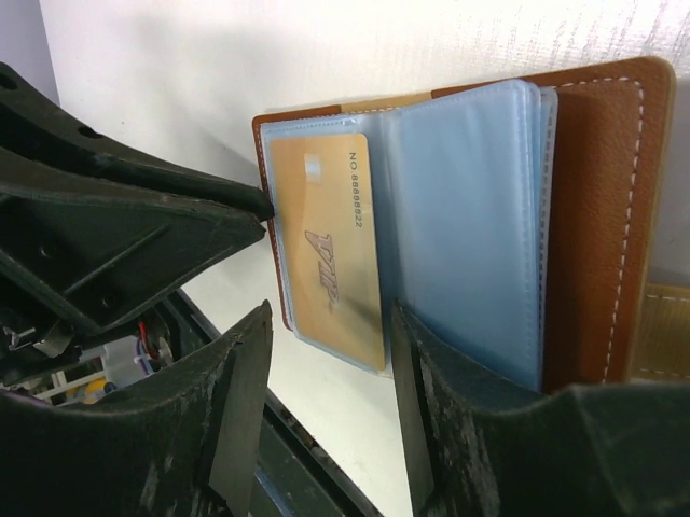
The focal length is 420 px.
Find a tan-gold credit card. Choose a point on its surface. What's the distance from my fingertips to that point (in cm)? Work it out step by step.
Where the fingertips would meet: pixel (330, 316), depth ≈ 14.9 cm
Tan-gold credit card: pixel (321, 175), depth ≈ 14.9 cm
Forward = object depth - fingertip depth = 14.9 - 14.9 = 0.0 cm
Right of the fingertips ≈ -0.3 cm
Down from the fingertips ≈ -5.0 cm
Total distance = sqrt(forward^2 + right^2 + down^2) = sqrt(0.0^2 + (-0.3)^2 + (-5.0)^2) = 5.0 cm
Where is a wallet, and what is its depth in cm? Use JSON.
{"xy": [615, 105], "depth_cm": 8.5}
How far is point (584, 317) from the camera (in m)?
0.099
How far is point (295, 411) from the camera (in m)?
0.243
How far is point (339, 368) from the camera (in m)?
0.198
